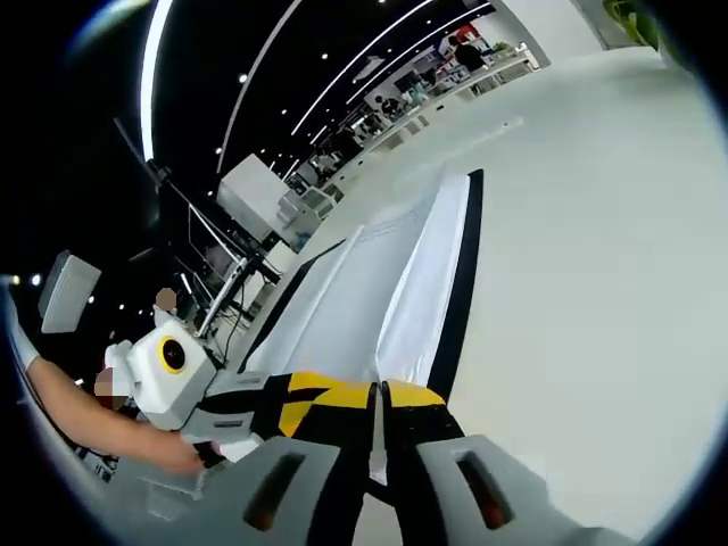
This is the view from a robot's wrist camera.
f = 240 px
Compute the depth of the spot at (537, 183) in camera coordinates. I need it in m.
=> Maybe 0.162 metres.
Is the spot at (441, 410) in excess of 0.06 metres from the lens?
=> Yes.
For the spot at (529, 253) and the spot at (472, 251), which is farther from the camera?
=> The spot at (472, 251) is further away.
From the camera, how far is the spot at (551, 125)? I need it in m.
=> Maybe 0.196 metres.
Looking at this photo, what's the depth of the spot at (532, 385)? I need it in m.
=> 0.082 metres, roughly.
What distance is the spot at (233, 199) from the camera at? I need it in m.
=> Roughly 3.892 metres from the viewpoint.
